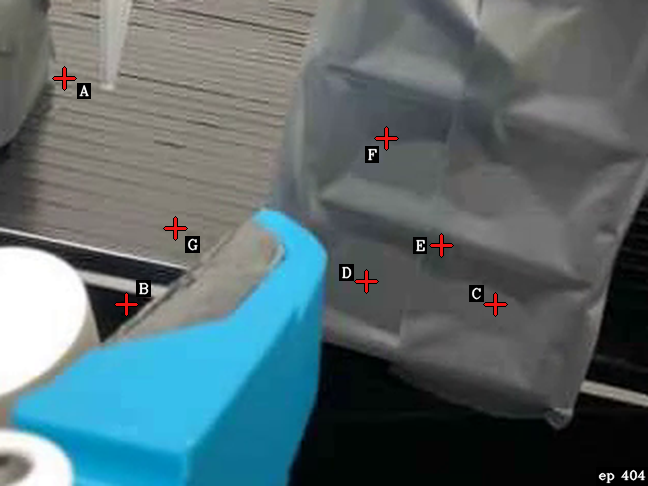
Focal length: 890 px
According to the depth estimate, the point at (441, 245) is 23 centimetres from the camera.
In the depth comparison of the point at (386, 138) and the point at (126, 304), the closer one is the point at (386, 138).
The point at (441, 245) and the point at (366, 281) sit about 2 centimetres from each other.
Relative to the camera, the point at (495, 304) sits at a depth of 24 centimetres.
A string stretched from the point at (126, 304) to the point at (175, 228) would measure 3 centimetres.
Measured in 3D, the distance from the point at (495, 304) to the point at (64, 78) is 27 centimetres.
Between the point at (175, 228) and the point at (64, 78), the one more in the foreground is the point at (175, 228).
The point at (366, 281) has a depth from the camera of 24 centimetres.
